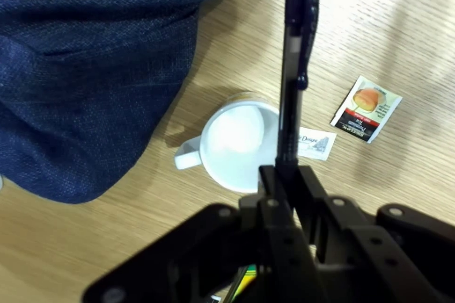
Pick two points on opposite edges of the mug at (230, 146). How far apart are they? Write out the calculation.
Real size ≈ 9.2 cm
Edges: (212, 177), (261, 99)
Size in the image = √((261 − 212)² + (177 − 99)²) = 92 px
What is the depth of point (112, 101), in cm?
38.4
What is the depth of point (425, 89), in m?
0.393
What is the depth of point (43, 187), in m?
0.403
